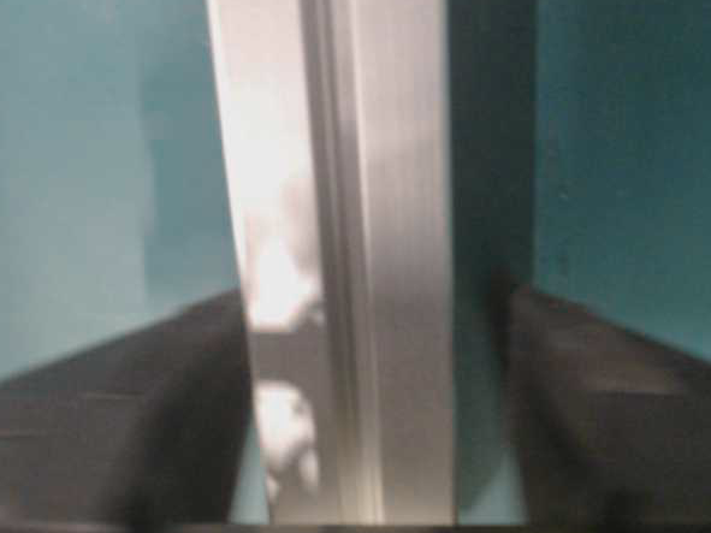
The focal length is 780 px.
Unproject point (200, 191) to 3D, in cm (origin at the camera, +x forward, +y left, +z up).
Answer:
(16.0, 3.2, 1.5)

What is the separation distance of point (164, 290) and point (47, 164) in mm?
35

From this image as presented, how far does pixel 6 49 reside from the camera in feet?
0.499

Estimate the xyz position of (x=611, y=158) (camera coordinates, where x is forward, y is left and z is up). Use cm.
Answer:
(15.7, -5.1, 2.2)

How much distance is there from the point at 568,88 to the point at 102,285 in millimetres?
104

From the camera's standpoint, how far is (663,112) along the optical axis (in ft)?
0.505

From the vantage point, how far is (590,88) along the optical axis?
0.153 meters

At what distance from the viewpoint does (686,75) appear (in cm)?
15.2

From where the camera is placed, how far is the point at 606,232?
0.162m

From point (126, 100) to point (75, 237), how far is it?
31 millimetres

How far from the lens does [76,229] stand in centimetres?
16.3

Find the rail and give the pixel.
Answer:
(345,249)

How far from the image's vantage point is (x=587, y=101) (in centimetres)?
15.3

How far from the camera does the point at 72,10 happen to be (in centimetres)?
15.0

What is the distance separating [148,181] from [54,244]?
0.083ft
